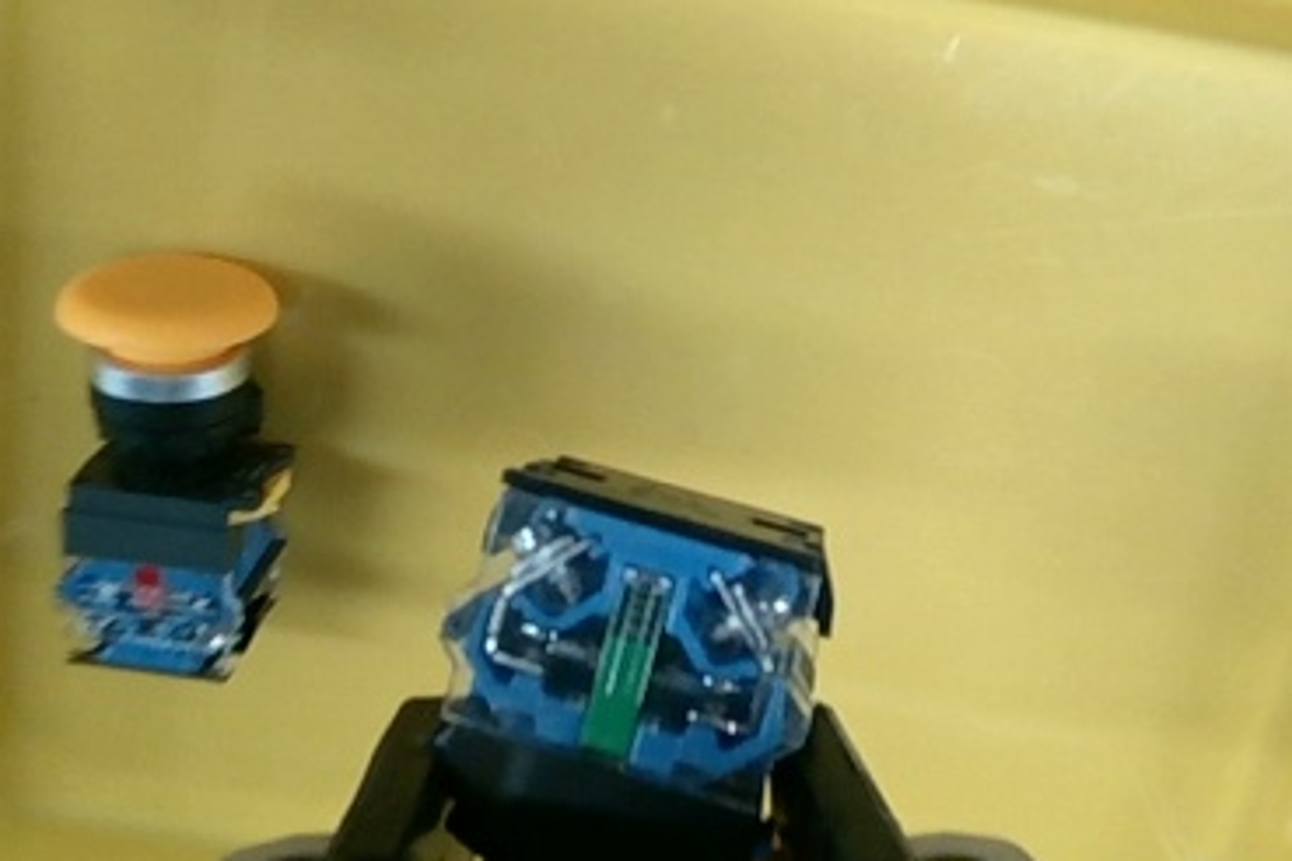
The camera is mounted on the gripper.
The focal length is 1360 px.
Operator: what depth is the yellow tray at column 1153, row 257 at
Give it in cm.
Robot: The yellow tray at column 1153, row 257 sits about 26.4 cm away.
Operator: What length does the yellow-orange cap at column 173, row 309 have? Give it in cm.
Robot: Probably 3.9 cm.
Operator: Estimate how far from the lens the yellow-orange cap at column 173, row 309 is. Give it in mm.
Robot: It's about 251 mm away.
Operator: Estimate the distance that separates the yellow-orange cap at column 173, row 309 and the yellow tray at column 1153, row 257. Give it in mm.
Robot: 187 mm
